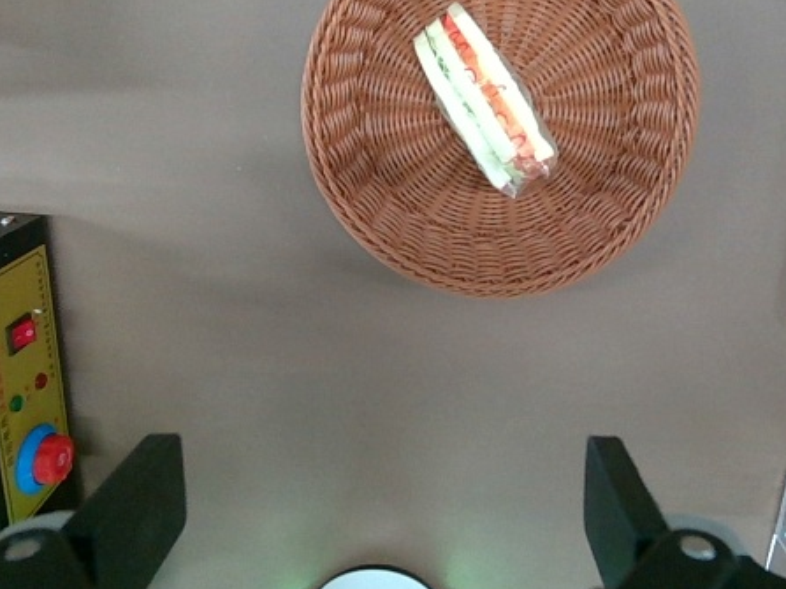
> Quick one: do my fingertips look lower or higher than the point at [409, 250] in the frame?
In the frame, the fingertips appear lower than the point at [409, 250].
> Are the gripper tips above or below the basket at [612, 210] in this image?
The gripper tips appear below the basket at [612, 210] in the image.
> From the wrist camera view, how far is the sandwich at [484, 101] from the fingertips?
About 328 millimeters from the sandwich at [484, 101].
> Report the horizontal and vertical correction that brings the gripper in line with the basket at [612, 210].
Correction is 151 millimeters to the right and 2 millimeters up.
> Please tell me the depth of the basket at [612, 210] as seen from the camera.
It's roughly 543 millimeters from the lens.
